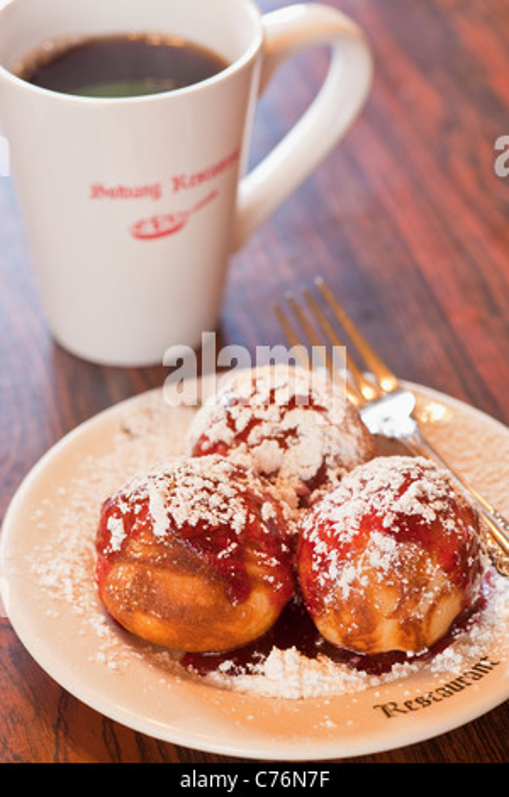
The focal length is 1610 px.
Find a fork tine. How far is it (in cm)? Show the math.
Location: (358, 341)
Edge pixels: (316, 278), (392, 389)
Span in pixels = sqrt((392 - 316)^2 + (389 - 278)^2) = 135 px
Physical span: about 4.6 cm
Depth = focal length * physical span / span in pixels = 1610 * 4.6 / 135 = 54.9 cm
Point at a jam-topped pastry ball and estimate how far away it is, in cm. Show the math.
Location: (391, 557)
Edge pixels: (346, 648), (435, 465)
Span in pixels = sqrt((435 - 346)^2 + (648 - 465)^2) = 203 px
Physical span: about 5.7 cm
Depth = focal length * physical span / span in pixels = 1610 * 5.7 / 203 = 45.2 cm
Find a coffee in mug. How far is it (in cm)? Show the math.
Location: (121, 65)
Edge pixels: (19, 70), (226, 61)
Span in pixels = sqrt((226 - 19)^2 + (70 - 61)^2) = 207 px
Physical span: about 7.2 cm
Depth = focal length * physical span / span in pixels = 1610 * 7.2 / 207 = 56.0 cm
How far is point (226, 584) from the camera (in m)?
0.451
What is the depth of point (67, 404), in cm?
57.5
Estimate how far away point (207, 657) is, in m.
0.462
